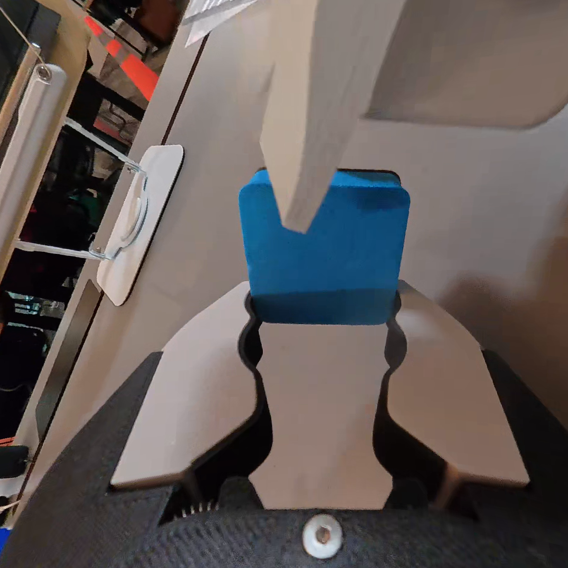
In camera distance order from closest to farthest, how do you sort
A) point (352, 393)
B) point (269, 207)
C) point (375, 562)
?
point (375, 562), point (269, 207), point (352, 393)

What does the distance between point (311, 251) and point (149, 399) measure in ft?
0.20

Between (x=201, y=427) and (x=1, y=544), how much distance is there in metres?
0.44

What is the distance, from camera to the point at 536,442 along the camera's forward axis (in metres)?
0.06

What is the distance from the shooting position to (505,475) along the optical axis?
54 millimetres

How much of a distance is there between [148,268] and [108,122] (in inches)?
171.75

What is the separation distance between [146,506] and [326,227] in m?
0.08

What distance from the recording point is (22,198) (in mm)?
375

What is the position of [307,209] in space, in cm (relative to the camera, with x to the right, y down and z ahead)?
(0.6, -1.7, 8.0)

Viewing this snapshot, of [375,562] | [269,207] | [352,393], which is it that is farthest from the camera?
[352,393]

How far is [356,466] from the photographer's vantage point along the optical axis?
15.6cm

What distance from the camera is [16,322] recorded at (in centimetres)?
182.8

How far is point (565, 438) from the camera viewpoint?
0.191 feet

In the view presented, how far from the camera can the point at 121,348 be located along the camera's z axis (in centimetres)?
42.6

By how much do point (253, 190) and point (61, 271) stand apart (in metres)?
2.41

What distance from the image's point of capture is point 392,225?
98 mm

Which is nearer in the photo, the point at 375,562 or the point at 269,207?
the point at 375,562

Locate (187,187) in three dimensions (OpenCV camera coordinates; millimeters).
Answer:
(-108, -110, 421)

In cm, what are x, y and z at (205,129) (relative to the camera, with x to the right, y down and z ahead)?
(-8.8, -18.2, 43.2)

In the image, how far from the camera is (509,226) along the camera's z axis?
138 mm

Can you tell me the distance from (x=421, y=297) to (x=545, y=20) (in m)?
0.07
